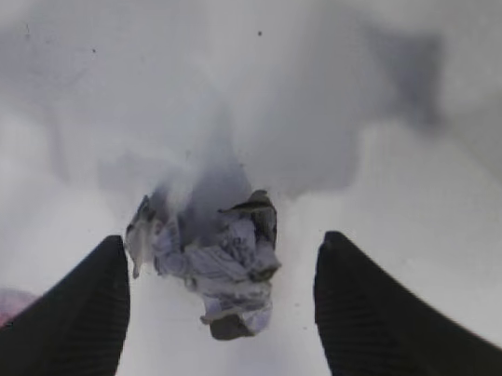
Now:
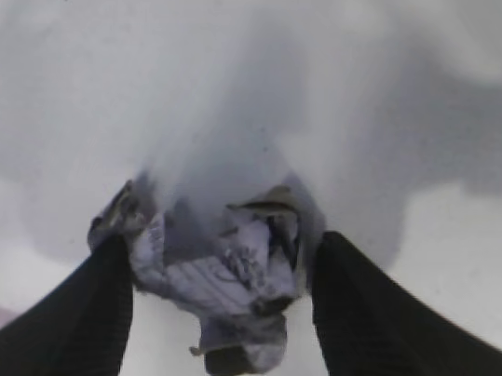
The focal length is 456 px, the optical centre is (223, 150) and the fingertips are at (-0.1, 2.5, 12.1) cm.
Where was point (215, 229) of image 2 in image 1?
[212, 227]
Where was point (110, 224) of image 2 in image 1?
[137, 228]
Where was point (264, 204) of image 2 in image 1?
[249, 204]
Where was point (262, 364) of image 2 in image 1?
[255, 327]
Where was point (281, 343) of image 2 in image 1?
[269, 309]
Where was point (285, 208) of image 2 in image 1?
[264, 205]
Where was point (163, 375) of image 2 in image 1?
[173, 344]
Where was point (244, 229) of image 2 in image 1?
[234, 225]
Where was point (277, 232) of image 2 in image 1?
[259, 226]
